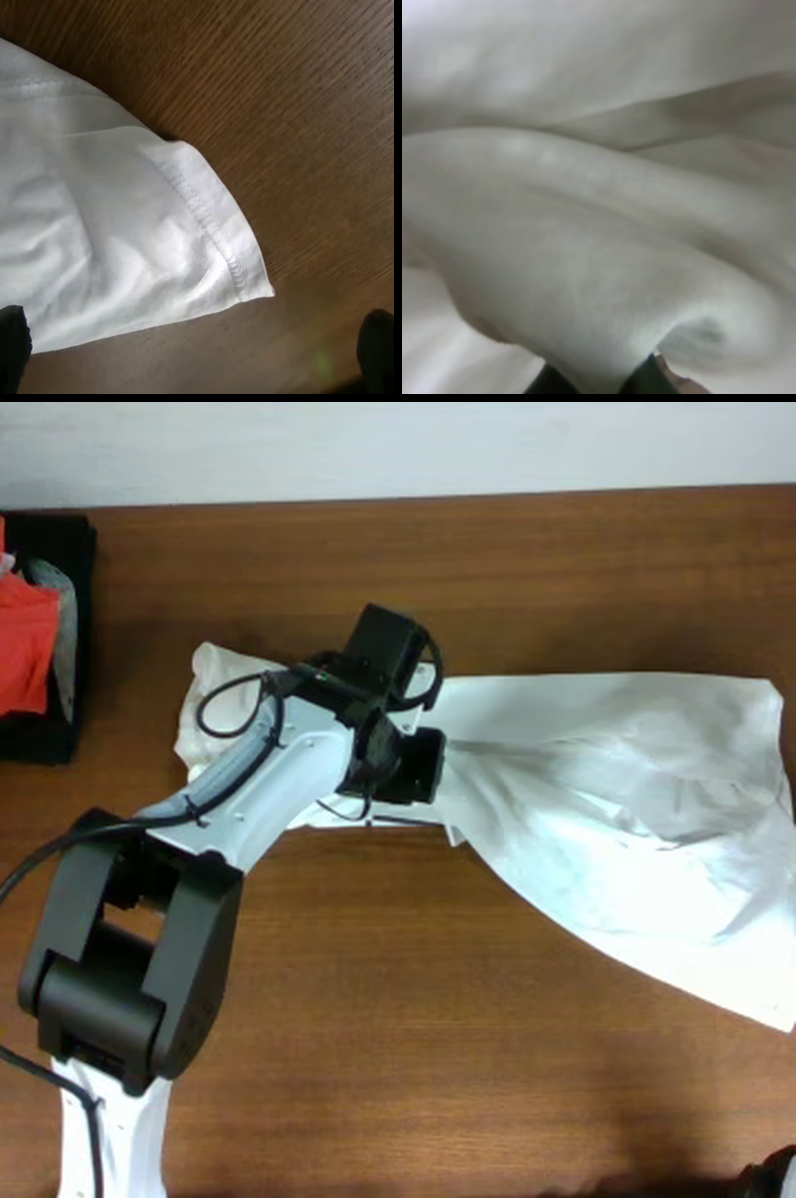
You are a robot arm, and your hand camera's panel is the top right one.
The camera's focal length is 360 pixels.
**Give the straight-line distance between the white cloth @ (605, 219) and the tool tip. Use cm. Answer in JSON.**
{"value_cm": 3.9}

